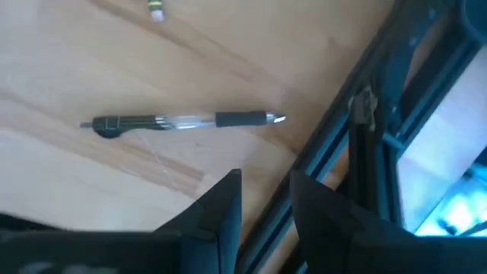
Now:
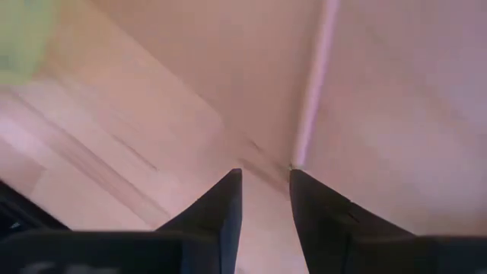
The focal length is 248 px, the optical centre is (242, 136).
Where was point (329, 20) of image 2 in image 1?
out of view
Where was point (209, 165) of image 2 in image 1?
[58, 13]
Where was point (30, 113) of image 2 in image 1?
out of view
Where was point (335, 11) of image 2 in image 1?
out of view
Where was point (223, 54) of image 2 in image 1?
out of view
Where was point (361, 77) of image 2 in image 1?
out of view
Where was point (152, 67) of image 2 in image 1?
out of view
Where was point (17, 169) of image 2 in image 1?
out of view
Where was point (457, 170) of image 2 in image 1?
out of view
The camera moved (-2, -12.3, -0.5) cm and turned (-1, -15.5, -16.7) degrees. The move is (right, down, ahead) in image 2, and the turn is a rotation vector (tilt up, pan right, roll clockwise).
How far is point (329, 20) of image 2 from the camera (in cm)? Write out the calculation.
In image 1: out of view, so can't triangulate
Depth ≈ 13.1 cm
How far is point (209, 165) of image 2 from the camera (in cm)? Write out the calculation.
In image 1: (58, 13)
Lens distortion: small
With the camera's turn undone = (58, 13) rotated by (1, 15.5, 16.7) degrees = (181, -10)
Shift in y = -10 − 165 = -175 px
Pixels from centre = -10 − 136 = -146 px
Depth = (focal length × move down − pixels from centre × move ahead) / shift = (248 × (-12.3) − (-146) × (-0.5)) / (-175) = (-3050.4 − 73) / (-175) = -3123.4 / (-175) = 17.8 cm
